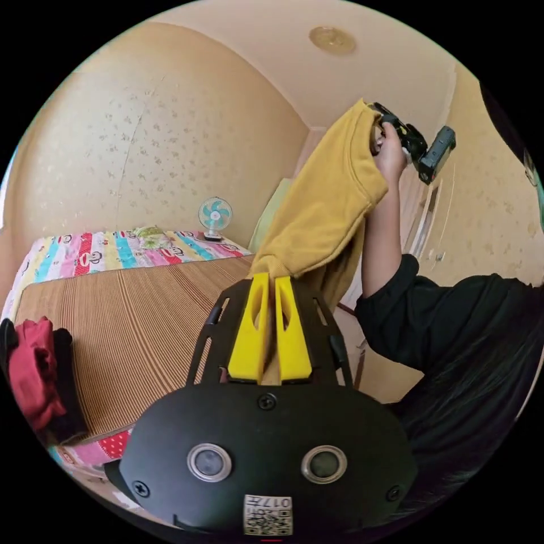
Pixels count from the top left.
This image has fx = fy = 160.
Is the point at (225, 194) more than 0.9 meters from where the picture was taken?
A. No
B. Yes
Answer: B.
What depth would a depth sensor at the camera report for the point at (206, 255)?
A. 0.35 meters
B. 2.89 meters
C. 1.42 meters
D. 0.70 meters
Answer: C.
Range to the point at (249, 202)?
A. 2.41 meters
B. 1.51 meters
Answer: A.
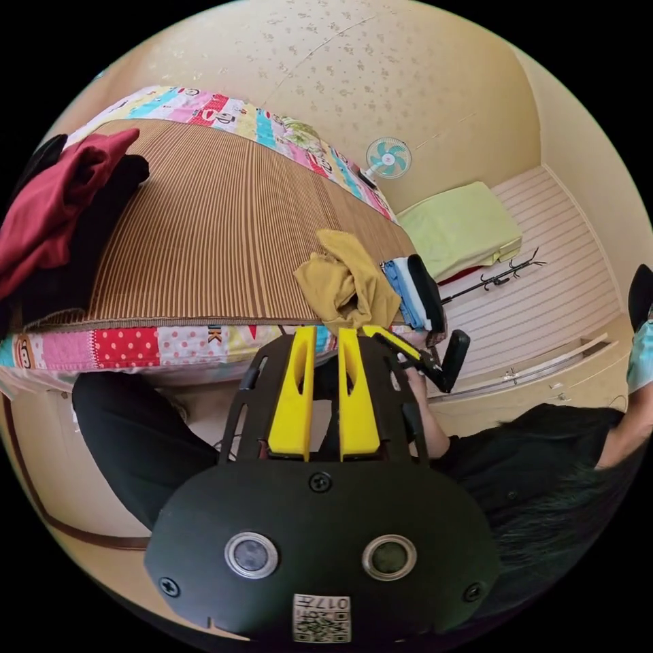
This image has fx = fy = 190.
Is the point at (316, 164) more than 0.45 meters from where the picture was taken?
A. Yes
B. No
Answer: A.
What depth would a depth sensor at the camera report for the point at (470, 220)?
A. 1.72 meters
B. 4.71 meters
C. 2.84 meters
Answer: A.
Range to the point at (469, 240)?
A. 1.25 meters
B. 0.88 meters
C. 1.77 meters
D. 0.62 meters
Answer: C.
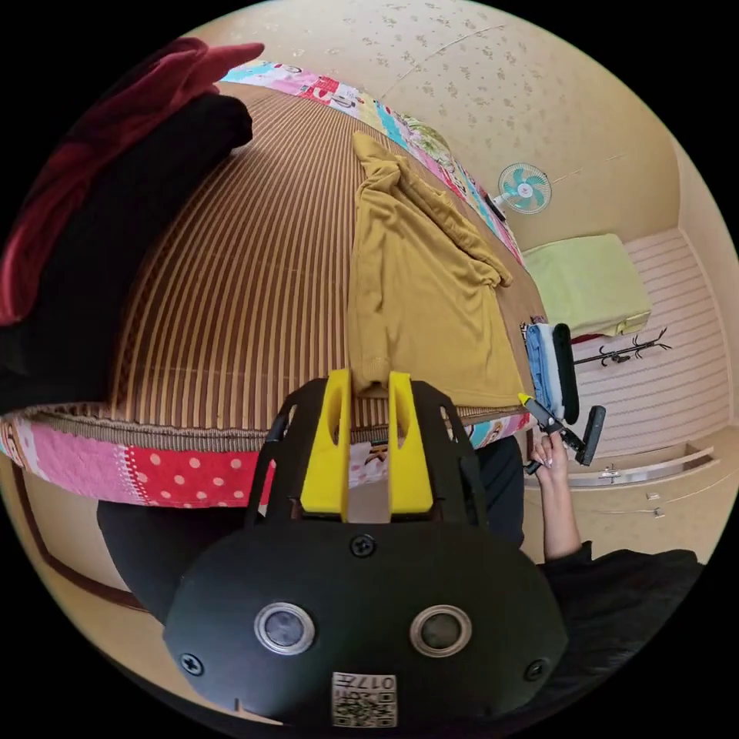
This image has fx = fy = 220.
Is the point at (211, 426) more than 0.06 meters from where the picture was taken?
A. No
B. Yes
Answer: B.
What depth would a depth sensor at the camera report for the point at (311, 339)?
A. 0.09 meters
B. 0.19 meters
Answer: B.
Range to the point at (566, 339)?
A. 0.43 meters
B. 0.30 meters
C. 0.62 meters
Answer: C.
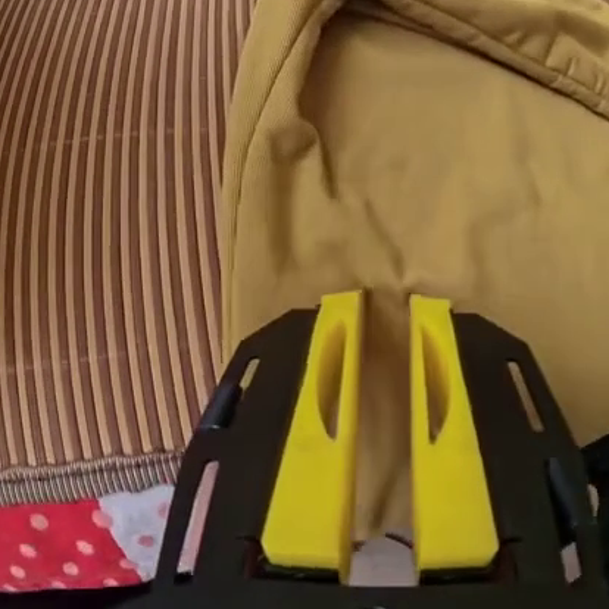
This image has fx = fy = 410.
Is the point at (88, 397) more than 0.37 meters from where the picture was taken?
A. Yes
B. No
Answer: B.
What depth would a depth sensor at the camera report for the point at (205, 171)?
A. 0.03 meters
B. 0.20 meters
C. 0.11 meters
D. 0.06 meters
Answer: B.
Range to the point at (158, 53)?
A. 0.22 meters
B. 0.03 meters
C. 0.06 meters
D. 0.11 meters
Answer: A.
